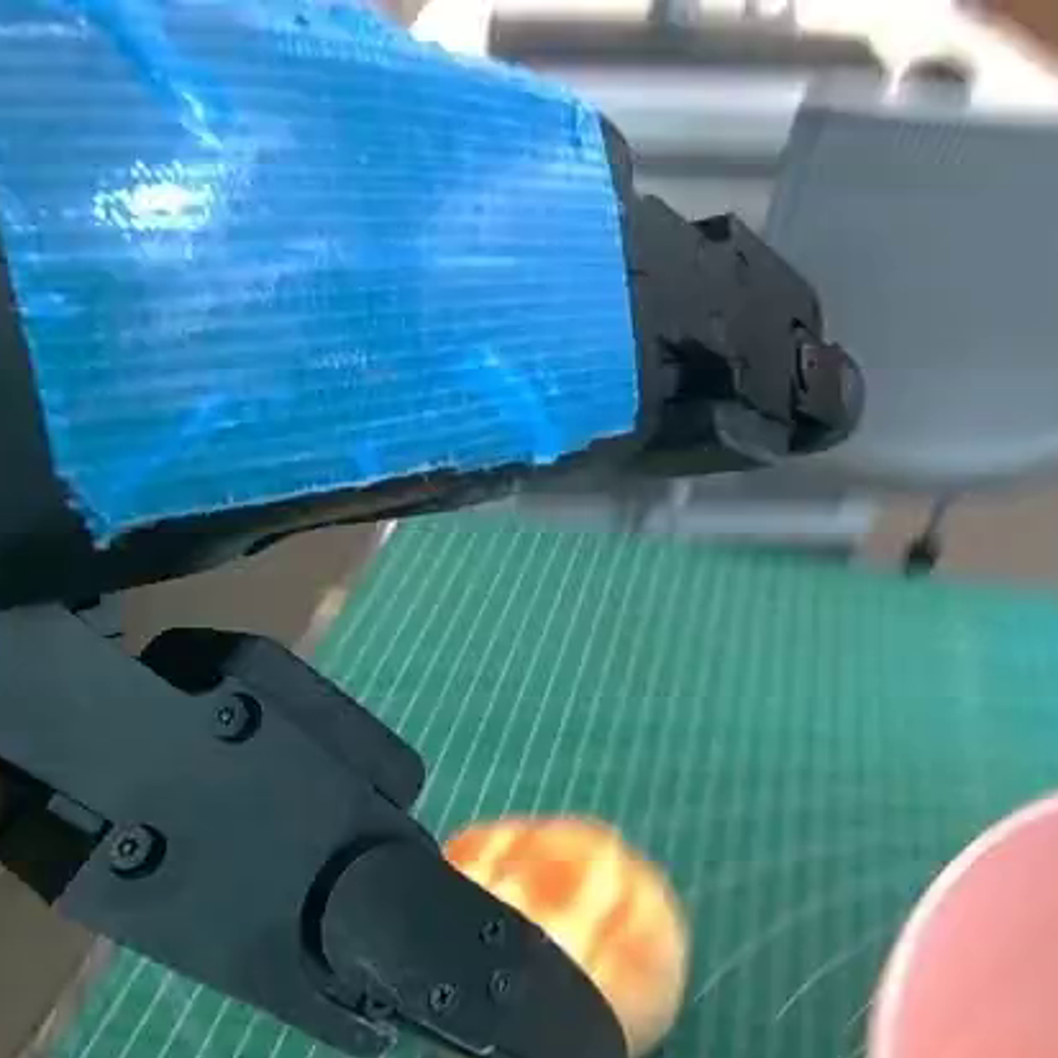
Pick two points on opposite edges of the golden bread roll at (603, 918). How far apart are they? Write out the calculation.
Real size ≈ 7.1 cm
Endpoints: (510, 815), (679, 1003)
Size in pixels = √((679 − 510)² + (1003 − 815)²) = 253 px
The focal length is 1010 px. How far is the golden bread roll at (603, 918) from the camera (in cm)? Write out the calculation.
Distance from the camera = focal length × real size ÷ size in pixels = 1010 × 7.1 ÷ 253 = 28.3 cm
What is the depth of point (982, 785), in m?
0.368
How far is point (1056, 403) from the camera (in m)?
0.978
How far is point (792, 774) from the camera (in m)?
0.367
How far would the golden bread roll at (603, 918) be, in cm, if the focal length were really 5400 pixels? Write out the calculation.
Distance from the camera = focal length × real size ÷ size in pixels = 5400 × 7.1 ÷ 253 = 151.5 cm
